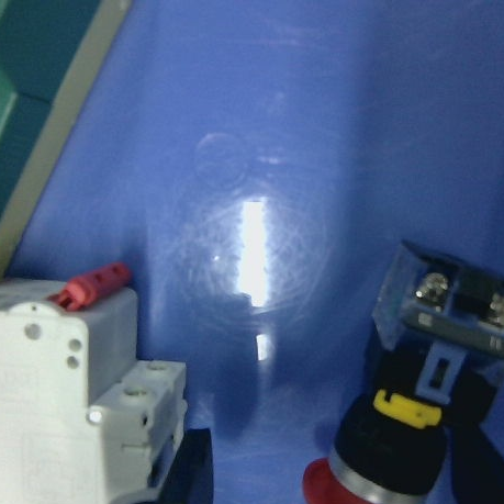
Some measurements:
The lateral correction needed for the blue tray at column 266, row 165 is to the left.
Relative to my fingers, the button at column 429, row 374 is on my right.
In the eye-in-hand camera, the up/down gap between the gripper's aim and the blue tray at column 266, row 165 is 0.087 meters up.
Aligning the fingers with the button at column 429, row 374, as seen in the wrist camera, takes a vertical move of 0.036 meters up.
